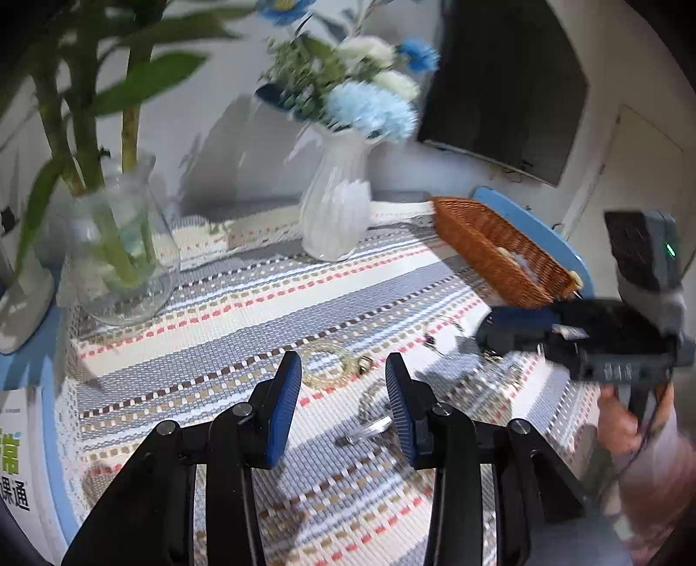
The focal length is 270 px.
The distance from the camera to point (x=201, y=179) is 32.5 centimeters.
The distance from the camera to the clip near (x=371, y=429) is 19.7 centimeters.
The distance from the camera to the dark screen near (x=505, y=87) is 34.6 centimeters.
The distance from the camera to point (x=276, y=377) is 10.0 centimeters.
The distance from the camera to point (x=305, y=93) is 21.4 centimeters.
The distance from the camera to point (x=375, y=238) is 41.6 centimeters.
